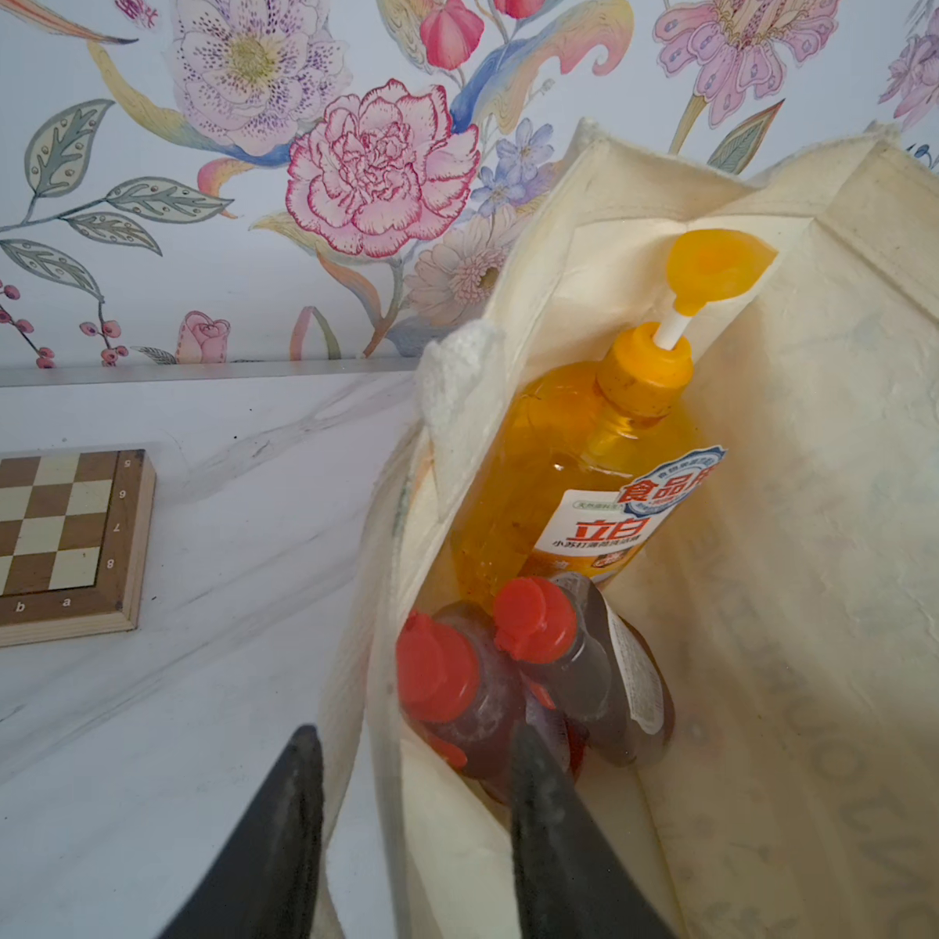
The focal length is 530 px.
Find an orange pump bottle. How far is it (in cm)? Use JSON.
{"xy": [604, 455], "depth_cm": 22.5}
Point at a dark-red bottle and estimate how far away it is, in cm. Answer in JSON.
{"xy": [562, 634], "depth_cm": 19.4}
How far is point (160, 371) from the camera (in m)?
0.501
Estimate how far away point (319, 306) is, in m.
0.497
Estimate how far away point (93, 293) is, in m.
0.450
